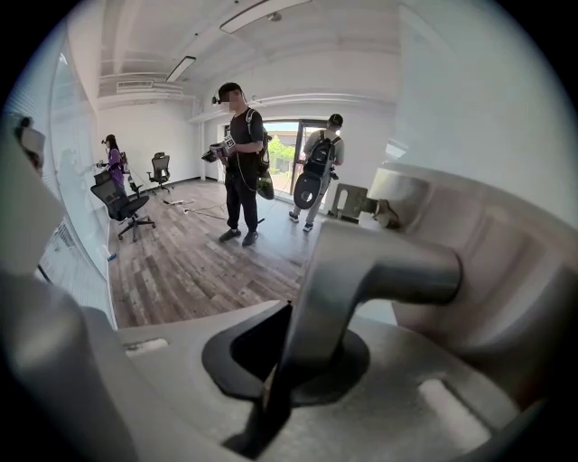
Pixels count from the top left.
(1) Does the camera see the point at (236, 254) from a shorter distance than the point at (292, 297)?
1) Yes 2) No
Solution: 2) No
(2) Does the camera see the point at (384, 154) from a shorter distance than the point at (248, 187)?
1) Yes 2) No
Solution: 2) No
(3) Does the camera see the point at (232, 203) from a shorter distance than the point at (300, 138)?
1) Yes 2) No
Solution: 1) Yes
(4) what is distance of the point at (190, 244) to the camera
1) 1.42 m 2) 0.97 m 3) 0.67 m
Solution: 1) 1.42 m
(5) For the log: distance between the point at (236, 254) and the point at (232, 203)?
1) 2.49 m 2) 0.59 m 3) 5.13 m 4) 1.21 m
Solution: 2) 0.59 m
